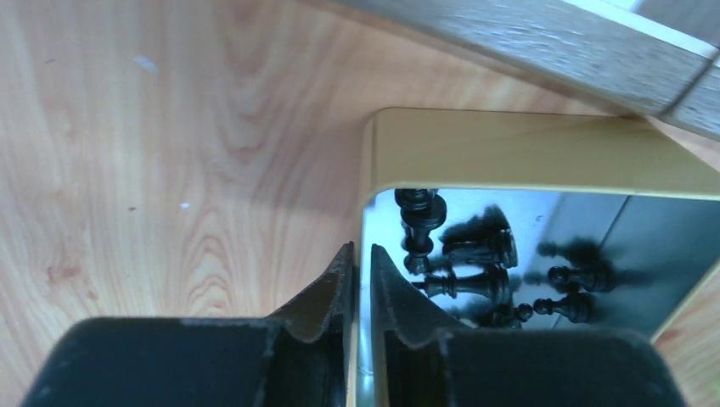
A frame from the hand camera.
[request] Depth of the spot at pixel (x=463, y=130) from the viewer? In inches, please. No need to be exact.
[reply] 5 in
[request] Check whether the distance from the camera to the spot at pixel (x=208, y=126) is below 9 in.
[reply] Yes
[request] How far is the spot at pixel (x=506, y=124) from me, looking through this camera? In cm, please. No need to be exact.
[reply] 13 cm
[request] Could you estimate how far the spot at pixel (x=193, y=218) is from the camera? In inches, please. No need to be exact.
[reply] 7 in
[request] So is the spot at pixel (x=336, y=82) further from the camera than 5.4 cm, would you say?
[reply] Yes
